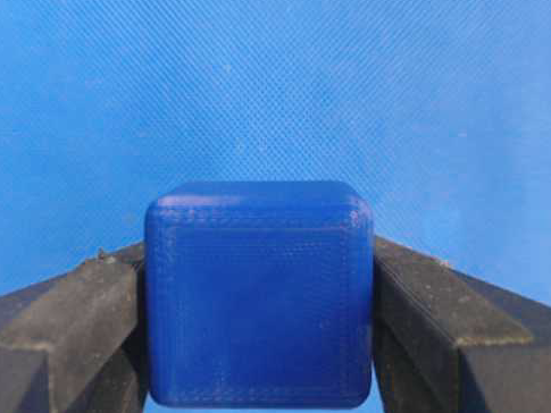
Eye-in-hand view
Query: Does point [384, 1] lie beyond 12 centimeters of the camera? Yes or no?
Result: Yes.
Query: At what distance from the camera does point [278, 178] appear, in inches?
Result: Estimated at 8.1 inches.
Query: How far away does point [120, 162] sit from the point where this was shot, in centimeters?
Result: I'd estimate 20.4 centimeters.
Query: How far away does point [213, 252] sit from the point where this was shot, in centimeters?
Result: About 12.0 centimeters.
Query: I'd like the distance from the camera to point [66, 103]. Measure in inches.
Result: Around 7.9 inches.
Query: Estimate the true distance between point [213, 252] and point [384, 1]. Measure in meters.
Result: Close to 0.111 meters.
